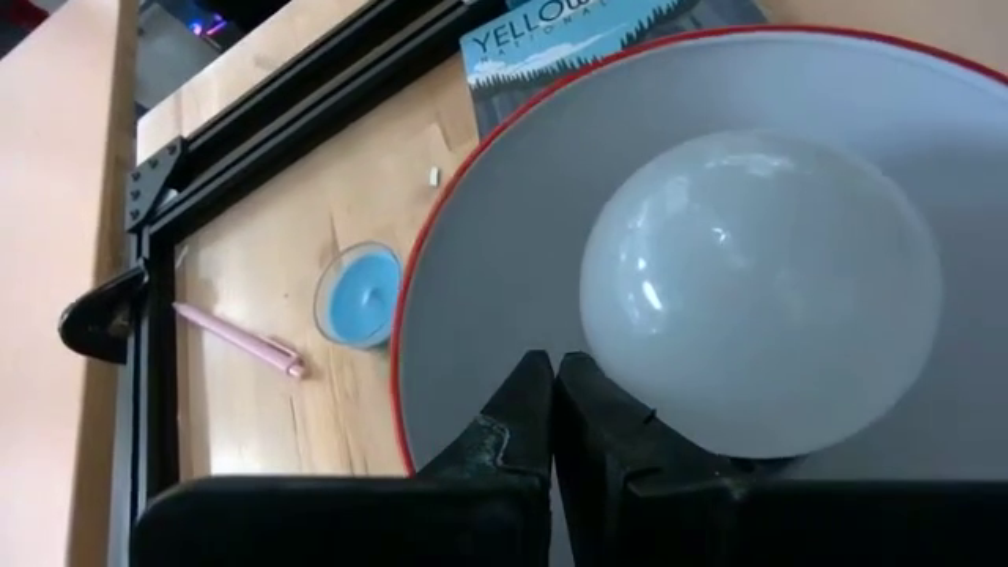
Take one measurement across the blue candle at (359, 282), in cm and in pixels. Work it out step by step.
True size ≈ 5.1 cm
Edge pixels: (345, 345), (368, 242)
Size in the image = sqrt((368 - 345)^2 + (345 - 242)^2) = 106 px
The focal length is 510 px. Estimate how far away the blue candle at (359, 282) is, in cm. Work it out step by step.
Depth = focal length * true size / size in the image = 510 * 5.1 / 106 = 24.5 cm
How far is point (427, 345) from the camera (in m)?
0.126
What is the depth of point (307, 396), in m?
0.282
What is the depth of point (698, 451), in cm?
6.4
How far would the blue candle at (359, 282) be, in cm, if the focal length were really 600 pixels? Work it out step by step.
Depth = focal length * true size / size in the image = 600 * 5.1 / 106 = 28.9 cm
